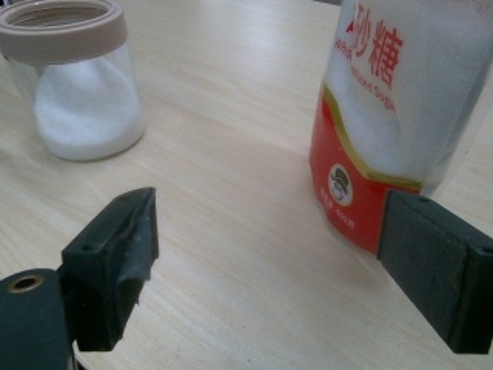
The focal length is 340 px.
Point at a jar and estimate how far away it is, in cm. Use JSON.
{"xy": [74, 85], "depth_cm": 21.0}
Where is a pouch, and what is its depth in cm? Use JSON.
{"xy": [404, 99], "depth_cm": 12.7}
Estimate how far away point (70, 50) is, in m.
0.193
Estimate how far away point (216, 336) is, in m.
0.157
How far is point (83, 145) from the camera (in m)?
0.239
